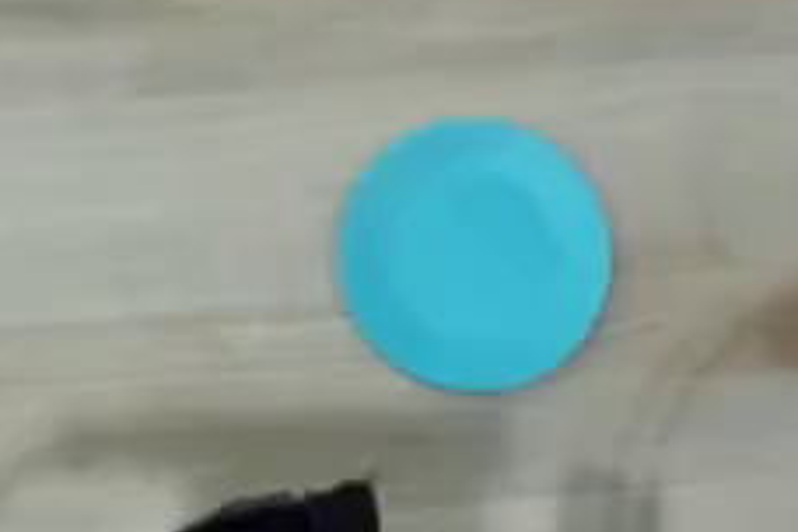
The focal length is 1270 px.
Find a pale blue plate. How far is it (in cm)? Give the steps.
Location: (477, 236)
Edges: (337, 255), (610, 255)
Size in pixels = 610 − 337 = 273 px
Physical size ≈ 11.6 cm
Distance = focal length × physical size / size in pixels = 1270 × 11.6 / 273 = 54.0 cm
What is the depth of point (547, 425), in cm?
54.1
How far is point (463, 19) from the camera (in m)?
0.547
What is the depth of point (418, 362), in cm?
53.3
